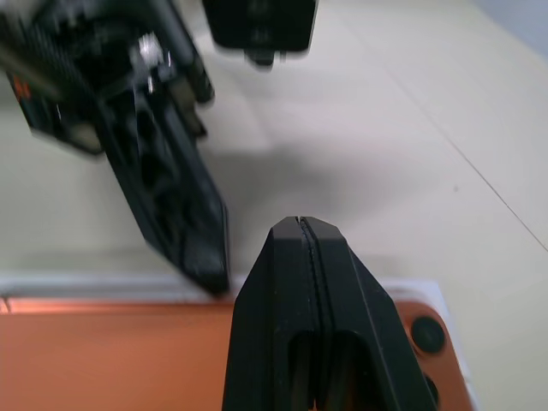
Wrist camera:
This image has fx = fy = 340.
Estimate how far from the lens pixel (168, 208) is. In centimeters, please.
Roughly 10.9cm.
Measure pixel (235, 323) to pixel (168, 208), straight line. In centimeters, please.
Roughly 5.9cm.
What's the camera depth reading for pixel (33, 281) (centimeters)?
Roughly 13.1cm.
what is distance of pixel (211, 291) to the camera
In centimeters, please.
Roughly 11.1cm.
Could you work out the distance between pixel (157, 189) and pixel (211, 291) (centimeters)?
Roughly 3.8cm.
